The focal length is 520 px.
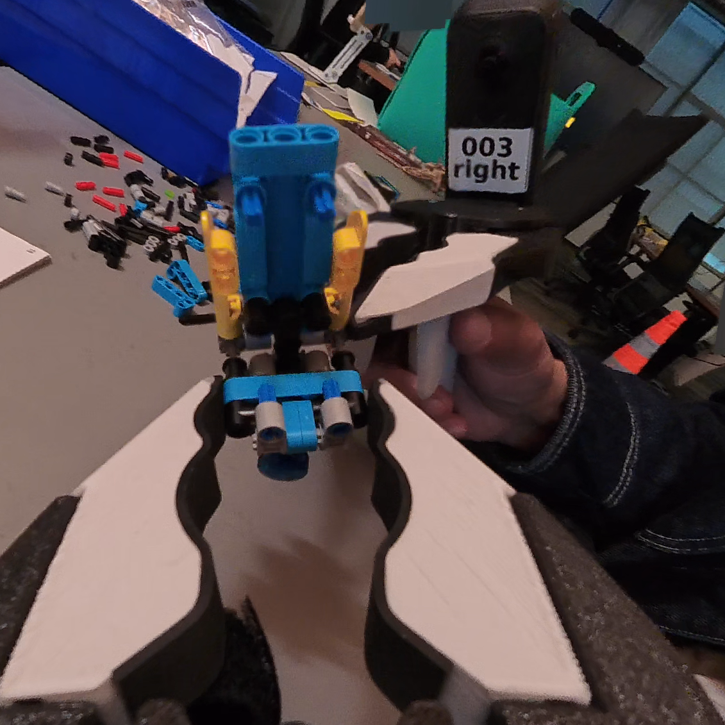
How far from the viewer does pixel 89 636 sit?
2.34 inches

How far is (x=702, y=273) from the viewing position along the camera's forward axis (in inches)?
215.62

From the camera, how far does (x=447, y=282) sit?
181 mm

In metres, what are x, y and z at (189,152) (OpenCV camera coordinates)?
(-0.161, -0.184, 0.475)

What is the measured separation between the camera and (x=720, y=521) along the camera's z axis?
33.8cm

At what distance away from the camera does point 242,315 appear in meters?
0.132

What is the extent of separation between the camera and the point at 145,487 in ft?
0.285

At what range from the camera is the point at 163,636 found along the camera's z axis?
0.198 feet

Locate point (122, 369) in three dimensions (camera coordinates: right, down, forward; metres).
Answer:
(-0.126, 0.004, 0.254)

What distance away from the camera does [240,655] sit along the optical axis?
0.569 ft

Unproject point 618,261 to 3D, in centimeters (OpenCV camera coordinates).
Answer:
(193.3, -73.9, 448.3)

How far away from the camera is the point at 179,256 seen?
377mm

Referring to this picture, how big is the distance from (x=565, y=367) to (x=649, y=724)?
0.268 metres
